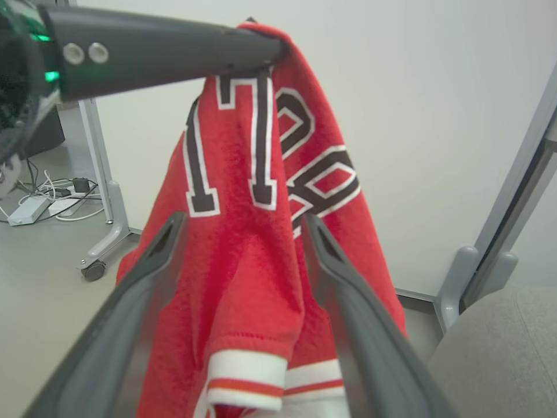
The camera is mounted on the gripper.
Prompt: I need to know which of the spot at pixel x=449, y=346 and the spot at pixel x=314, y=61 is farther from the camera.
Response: It would be the spot at pixel x=314, y=61.

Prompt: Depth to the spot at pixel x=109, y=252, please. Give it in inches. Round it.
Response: I'd say 34 inches.

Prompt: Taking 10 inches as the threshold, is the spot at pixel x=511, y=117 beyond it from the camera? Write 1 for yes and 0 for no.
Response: 1

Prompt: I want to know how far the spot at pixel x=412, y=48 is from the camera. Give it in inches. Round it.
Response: Maybe 20 inches.

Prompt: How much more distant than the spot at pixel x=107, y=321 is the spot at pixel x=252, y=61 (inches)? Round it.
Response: 2 inches behind.

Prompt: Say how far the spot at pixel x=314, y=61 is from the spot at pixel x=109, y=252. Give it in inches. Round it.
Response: 32 inches

